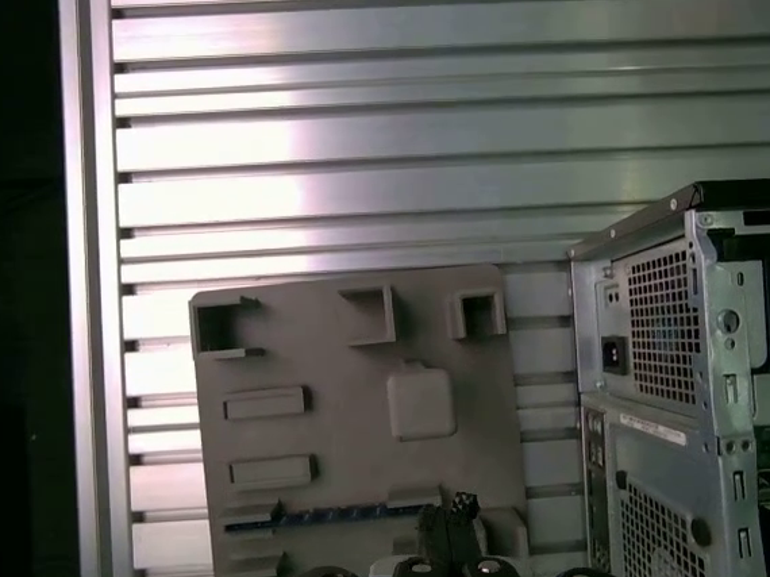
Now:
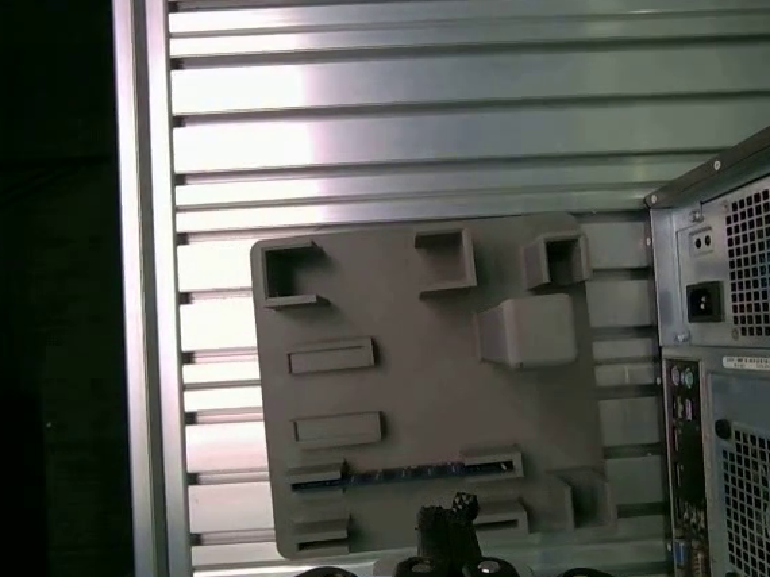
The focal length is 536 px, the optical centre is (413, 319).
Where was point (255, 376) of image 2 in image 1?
[197, 420]
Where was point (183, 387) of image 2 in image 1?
[128, 430]
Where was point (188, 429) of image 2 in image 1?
[133, 470]
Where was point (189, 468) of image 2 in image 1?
[134, 507]
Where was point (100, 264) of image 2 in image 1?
hidden
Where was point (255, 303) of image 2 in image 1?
[193, 353]
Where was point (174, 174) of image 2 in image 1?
[120, 229]
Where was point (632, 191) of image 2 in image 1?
[560, 241]
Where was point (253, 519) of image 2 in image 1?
[195, 554]
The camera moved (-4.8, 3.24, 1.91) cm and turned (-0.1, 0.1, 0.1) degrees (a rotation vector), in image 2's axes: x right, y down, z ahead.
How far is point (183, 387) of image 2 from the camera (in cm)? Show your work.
In image 1: (128, 430)
Lens distortion: small
With the camera's turn undone = (128, 430) rotated by (0.1, -0.1, -0.1) degrees = (127, 430)
Shift in x = 127 − 183 = -56 px
Pixels from centre = 127 − 413 = -286 px
Depth = (focal length × move right − pixels from centre × move ahead) ÷ shift = (536 × (-4.8) − (-286) × 1.91) ÷ (-56) = (-2572.8 − (-546.26)) ÷ (-56) = -2026.54 ÷ (-56) = 36.2 cm
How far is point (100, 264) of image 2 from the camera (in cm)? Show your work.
In image 1: hidden, so can't triangulate
Estimated depth ≈ 113.3 cm
